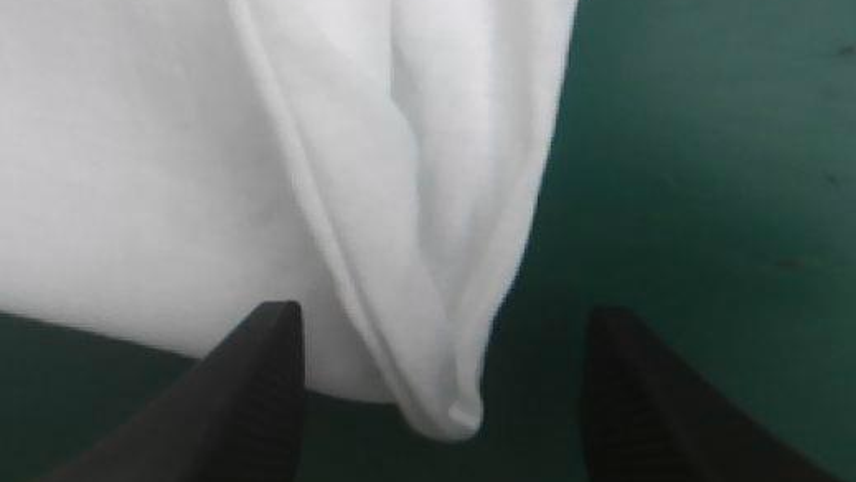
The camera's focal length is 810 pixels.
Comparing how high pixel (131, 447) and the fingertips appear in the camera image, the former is lower.
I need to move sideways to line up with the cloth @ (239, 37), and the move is 1.2 inches left.
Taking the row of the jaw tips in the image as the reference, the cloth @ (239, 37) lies above it.
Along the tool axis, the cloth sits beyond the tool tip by 0.7 inches.
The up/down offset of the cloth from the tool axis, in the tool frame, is 1.8 inches up.
